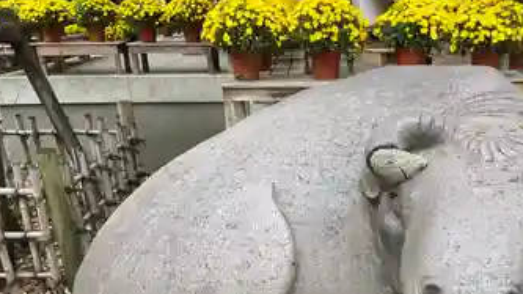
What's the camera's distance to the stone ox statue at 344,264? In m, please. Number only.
2.20
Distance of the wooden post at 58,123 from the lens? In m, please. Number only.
4.68
